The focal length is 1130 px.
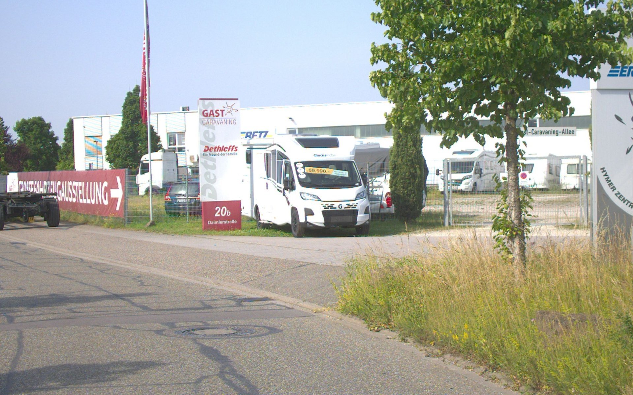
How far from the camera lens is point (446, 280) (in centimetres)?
1094

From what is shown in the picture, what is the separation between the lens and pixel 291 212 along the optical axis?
31.4 m

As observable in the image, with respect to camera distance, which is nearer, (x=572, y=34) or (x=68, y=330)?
(x=572, y=34)

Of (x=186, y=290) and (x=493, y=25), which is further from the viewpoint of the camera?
(x=186, y=290)

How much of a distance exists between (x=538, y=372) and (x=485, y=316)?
1184 millimetres

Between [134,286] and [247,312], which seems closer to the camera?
[247,312]

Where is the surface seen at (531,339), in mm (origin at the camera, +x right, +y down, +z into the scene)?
(1640, 1094, 8533)

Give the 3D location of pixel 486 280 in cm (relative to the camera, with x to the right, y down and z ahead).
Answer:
(152, 77, 1000)

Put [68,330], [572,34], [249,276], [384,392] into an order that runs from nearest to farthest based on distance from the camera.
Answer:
[384,392] < [572,34] < [68,330] < [249,276]

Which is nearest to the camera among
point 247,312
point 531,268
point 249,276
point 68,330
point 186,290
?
point 531,268

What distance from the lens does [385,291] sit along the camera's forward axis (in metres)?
12.5

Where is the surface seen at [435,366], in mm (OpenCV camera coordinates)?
(1020, 1455, 9545)

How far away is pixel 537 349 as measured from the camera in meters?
8.53

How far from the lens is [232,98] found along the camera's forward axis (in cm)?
3380

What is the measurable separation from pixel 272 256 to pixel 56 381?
1418 cm

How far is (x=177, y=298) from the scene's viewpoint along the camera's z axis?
1610cm

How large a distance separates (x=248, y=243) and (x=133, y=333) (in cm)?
1637

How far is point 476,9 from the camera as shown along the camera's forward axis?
10.9 metres

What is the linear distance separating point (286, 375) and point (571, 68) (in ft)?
13.9

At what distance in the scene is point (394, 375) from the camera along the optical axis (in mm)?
9270

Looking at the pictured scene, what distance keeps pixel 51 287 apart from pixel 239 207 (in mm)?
15907

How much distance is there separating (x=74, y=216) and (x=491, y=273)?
37095mm

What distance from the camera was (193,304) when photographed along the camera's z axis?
1504 cm
